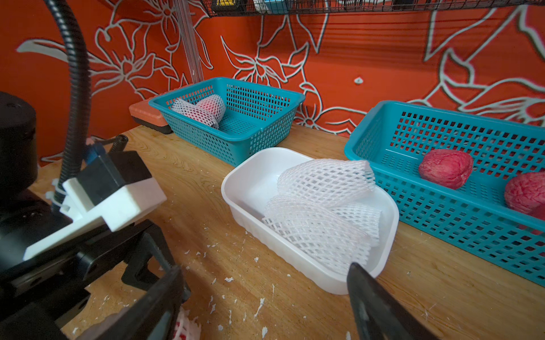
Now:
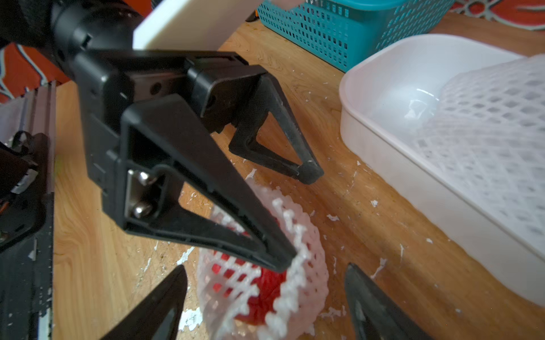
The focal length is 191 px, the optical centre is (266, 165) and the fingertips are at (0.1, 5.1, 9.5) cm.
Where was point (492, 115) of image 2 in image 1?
[296, 192]
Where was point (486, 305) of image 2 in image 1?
[318, 306]
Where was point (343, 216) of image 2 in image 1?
[236, 276]
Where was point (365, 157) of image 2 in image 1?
[247, 228]
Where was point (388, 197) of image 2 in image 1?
[265, 252]
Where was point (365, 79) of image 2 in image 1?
[241, 177]
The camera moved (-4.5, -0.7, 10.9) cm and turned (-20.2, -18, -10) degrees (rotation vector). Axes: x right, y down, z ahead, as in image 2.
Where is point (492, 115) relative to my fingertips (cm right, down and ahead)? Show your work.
Match in image 1: (296, 192)
Lens distortion: small
Without the rotation = (296, 192) rotated by (20.2, 18, 10) degrees = (364, 134)
Parallax in x = 364 - 492 = -128 px
Pixels from centre = 364 - 266 = 98 px
Depth = (focal length * move right - pixels from centre * move ahead) / parallax = (191 * (-4.5) - 98 * 10.9) / (-128) = (-859.5 - 1068.2) / (-128) = -1927.7 / (-128) = 15.1 cm
Right of the camera: about 17.9 cm
Down from the camera: about -3.7 cm
From the fingertips = (right, down, depth) - fingertips = (17.9, -3.7, 15.1) - (0.1, 5.1, 9.5) = (17.8, -8.8, 5.6) cm
Would closing now pinch that exact spot? no
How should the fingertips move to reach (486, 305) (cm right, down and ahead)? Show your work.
Match in image 1: (318, 306)
Lens distortion: small
Without the rotation = (318, 306) rotated by (20.2, 18, 10) degrees = (354, 241)
Parallax in x = 354 - 486 = -132 px
Pixels from centre = 354 - 266 = 88 px
Depth = (focal length * move right - pixels from centre * move ahead) / parallax = (191 * (-4.5) - 88 * 10.9) / (-132) = (-859.5 - 959.2) / (-132) = -1818.7 / (-132) = 13.8 cm
Right of the camera: about 15.9 cm
Down from the camera: about 9.4 cm
From the fingertips = (right, down, depth) - fingertips = (15.9, 9.4, 13.8) - (0.1, 5.1, 9.5) = (15.8, 4.3, 4.3) cm
Would closing now pinch that exact spot? no
